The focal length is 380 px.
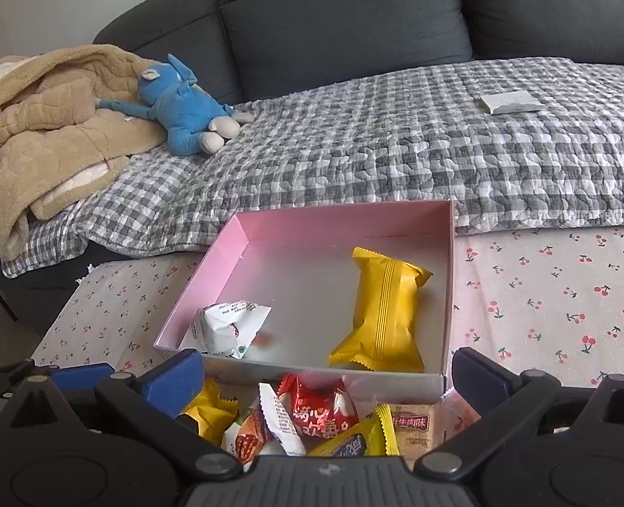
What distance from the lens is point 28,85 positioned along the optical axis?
27.00 inches

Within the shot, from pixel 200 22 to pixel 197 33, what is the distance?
0.033 meters

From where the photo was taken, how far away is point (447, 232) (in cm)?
37.5

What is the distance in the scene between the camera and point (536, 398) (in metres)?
0.073

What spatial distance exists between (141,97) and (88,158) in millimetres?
208

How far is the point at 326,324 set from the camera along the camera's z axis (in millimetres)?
339

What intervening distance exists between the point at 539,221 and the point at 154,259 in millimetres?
502

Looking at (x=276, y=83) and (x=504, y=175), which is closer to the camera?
(x=504, y=175)

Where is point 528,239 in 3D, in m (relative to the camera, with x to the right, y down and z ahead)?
(0.224, -0.016, 0.354)

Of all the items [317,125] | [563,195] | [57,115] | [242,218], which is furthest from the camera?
[57,115]

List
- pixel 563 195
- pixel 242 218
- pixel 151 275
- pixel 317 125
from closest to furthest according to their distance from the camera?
1. pixel 563 195
2. pixel 242 218
3. pixel 151 275
4. pixel 317 125

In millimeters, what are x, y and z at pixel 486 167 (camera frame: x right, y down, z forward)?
(186, -94, 374)

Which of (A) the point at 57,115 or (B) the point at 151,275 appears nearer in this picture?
(B) the point at 151,275

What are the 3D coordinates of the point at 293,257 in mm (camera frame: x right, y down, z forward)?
(-20, 5, 423)

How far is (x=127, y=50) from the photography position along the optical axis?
92.5cm

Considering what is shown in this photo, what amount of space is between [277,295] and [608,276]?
33.0cm

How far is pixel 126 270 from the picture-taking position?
1.748 feet

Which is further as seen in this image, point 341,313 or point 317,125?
point 317,125

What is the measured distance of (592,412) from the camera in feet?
0.195

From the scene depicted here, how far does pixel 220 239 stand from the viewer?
42.3 cm

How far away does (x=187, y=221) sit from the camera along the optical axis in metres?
0.510

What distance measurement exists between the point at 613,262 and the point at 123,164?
2.771 ft

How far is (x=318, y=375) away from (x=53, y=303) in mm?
809
